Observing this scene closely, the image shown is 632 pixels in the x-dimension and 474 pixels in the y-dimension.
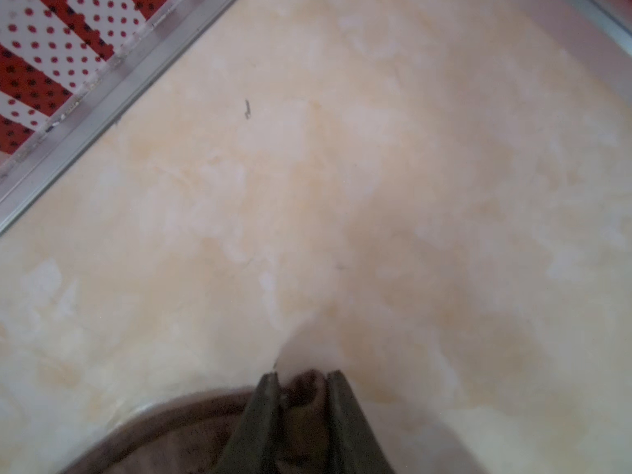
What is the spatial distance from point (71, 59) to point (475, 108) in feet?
0.673

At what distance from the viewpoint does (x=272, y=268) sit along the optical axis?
0.344 feet

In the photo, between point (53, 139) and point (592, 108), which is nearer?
point (592, 108)

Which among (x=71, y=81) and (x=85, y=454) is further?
(x=71, y=81)

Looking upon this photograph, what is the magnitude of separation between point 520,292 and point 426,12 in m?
0.108

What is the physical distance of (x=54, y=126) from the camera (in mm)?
157

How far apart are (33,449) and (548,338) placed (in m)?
0.196

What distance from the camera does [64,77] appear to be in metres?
0.147

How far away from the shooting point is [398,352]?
10.3 centimetres

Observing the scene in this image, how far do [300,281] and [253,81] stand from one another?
0.254 ft

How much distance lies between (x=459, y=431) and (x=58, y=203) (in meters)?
0.174

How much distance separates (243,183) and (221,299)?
43 mm

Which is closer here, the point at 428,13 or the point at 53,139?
the point at 428,13

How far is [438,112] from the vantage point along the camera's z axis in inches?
4.30

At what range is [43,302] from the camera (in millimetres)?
103

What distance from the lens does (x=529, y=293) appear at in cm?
10.5

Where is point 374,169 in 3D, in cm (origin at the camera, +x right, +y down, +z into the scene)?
(2.2, -2.5, 10.8)

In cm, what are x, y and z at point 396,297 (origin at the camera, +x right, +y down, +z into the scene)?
(3.0, 2.1, 10.5)

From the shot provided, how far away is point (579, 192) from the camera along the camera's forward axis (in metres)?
0.108

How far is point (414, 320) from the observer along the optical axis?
0.342 feet

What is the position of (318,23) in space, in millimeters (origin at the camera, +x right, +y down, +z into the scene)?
(0, -82, 111)
